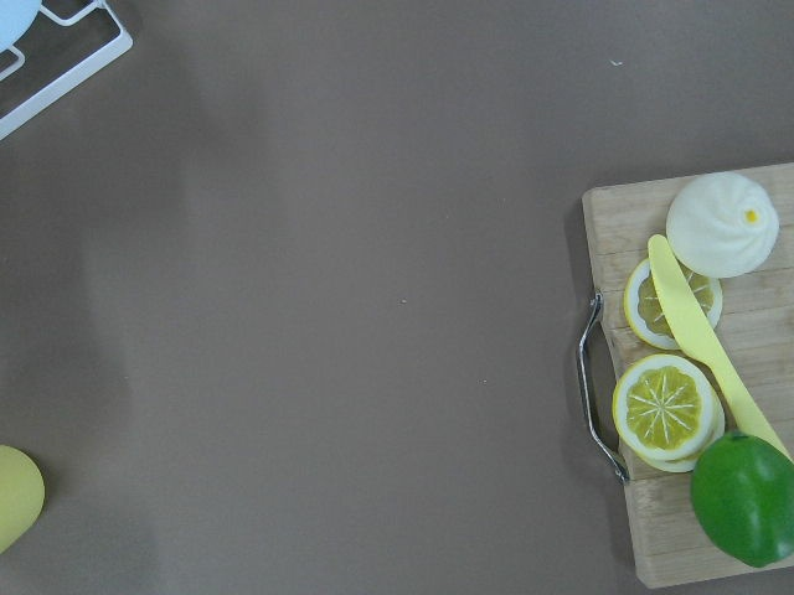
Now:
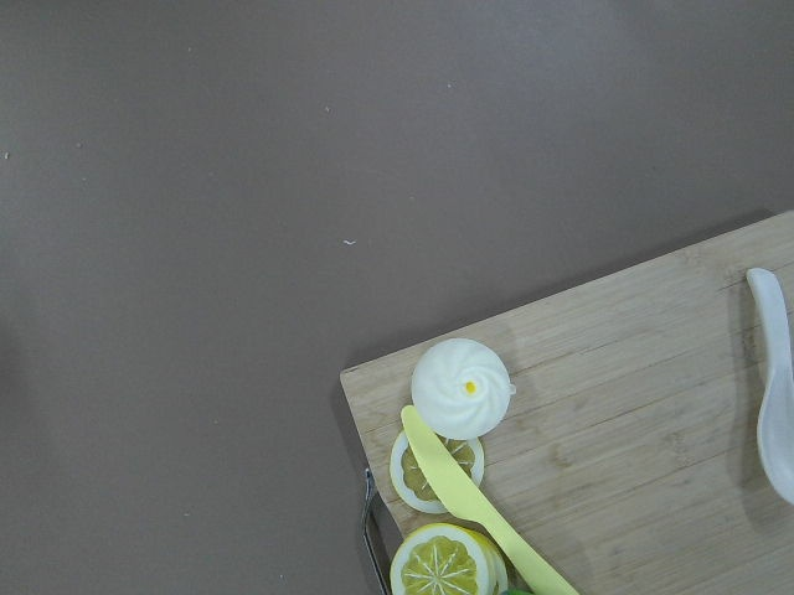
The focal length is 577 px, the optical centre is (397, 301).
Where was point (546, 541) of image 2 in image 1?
[764, 401]
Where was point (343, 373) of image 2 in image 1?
[591, 191]
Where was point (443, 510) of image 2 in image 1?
[673, 345]
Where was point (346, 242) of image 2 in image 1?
[612, 62]
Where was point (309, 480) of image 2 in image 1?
[530, 294]
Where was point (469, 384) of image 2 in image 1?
[750, 213]
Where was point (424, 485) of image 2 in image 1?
[658, 317]
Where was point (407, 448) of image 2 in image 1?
[647, 277]
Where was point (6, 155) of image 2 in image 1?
out of view
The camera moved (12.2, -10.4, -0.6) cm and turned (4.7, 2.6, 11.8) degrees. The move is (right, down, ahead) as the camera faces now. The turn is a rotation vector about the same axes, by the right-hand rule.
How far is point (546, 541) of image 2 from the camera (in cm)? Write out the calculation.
In image 1: (764, 401)
Lens distortion: small
Corrected for the turn = (764, 401) rotated by (-4.7, -2.6, -11.8) degrees = (750, 373)
Shift in x = 750 - 546 = 204 px
Pixels from centre = 750 - 397 = 353 px
Depth = (focal length * move right - pixels from centre * move ahead) / shift = (577 * 12.2 - 353 * (-0.6)) / 204 = (7039.4 - (-211.8)) / 204 = 7251.2 / 204 = 35.5 cm
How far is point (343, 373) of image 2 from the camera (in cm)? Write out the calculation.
In image 1: (591, 191)
Lens distortion: small
Corrected for the turn = (591, 191) rotated by (-4.7, -2.6, -11.8) degrees = (539, 207)
Shift in x = 539 - 343 = 196 px
Pixels from centre = 539 - 397 = 142 px
Depth = (focal length * move right - pixels from centre * move ahead) / shift = (577 * 12.2 - 142 * (-0.6)) / 196 = (7039.4 - (-85.2)) / 196 = 7124.6 / 196 = 36.4 cm
